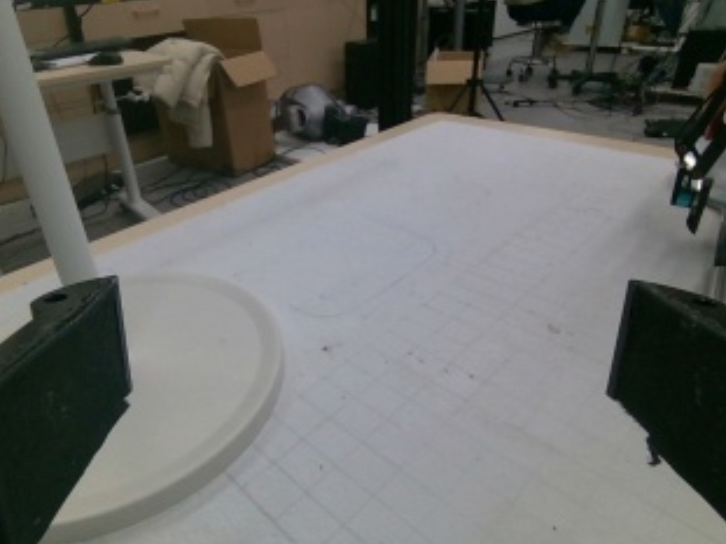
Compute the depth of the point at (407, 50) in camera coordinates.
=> Maybe 58.9 in.
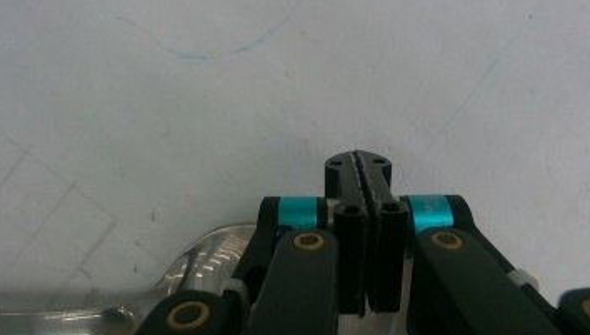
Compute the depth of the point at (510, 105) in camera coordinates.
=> Maybe 5.5 in.
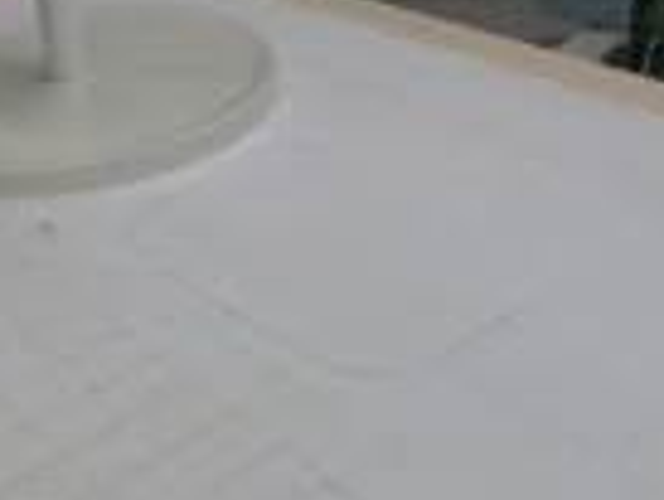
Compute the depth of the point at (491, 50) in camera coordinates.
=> Maybe 22.8 in.
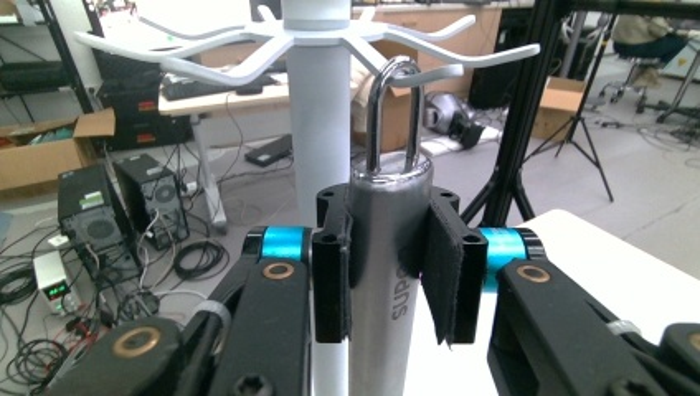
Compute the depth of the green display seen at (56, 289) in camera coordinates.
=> Maybe 48.3 in.
